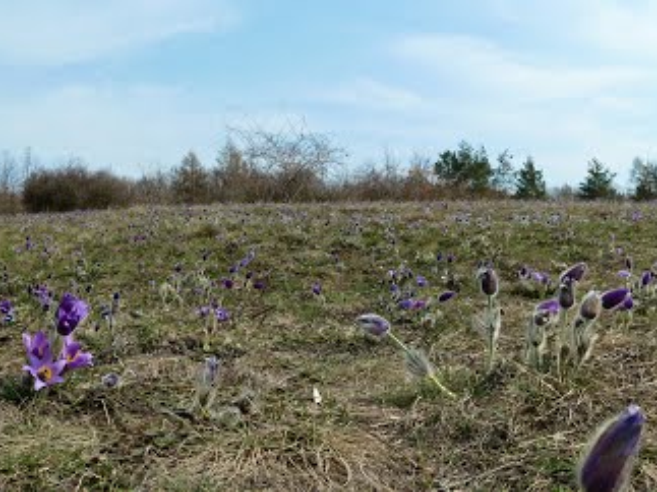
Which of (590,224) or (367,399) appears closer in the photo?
(367,399)

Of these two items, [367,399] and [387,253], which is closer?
[367,399]

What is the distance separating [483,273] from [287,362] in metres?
1.47

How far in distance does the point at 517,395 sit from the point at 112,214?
47.4ft

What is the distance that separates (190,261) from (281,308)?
2961 mm

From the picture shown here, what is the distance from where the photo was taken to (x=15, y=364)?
4.39m

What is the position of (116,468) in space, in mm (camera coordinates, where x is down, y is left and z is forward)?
(576, 522, 2784)

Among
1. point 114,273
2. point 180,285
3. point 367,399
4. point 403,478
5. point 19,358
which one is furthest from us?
point 114,273

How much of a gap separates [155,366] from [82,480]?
1.41m

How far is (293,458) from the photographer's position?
271 cm

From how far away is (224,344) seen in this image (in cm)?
482

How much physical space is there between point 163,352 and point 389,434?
2056 millimetres

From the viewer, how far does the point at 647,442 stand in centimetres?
245

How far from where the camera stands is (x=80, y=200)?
31.0 metres

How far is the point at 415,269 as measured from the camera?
861 centimetres

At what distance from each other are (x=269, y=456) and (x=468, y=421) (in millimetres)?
536

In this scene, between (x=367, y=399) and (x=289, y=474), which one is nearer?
(x=289, y=474)

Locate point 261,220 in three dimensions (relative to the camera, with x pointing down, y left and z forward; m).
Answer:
(-0.31, 0.75, 12.75)

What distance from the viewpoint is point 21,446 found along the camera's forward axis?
2960mm

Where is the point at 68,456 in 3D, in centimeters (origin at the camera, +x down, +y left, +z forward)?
(55, 66, 286)

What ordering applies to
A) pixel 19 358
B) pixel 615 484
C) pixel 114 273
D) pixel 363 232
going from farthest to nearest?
pixel 363 232
pixel 114 273
pixel 19 358
pixel 615 484

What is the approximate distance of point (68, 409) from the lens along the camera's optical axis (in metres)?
3.33

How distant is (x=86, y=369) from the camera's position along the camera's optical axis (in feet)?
12.4
